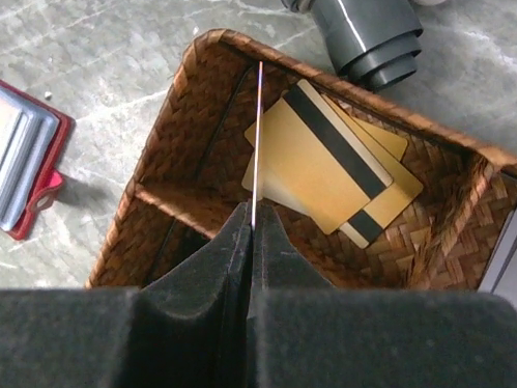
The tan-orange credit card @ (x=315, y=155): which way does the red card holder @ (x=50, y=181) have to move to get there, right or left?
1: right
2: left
1

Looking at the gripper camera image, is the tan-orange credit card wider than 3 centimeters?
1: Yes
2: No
1

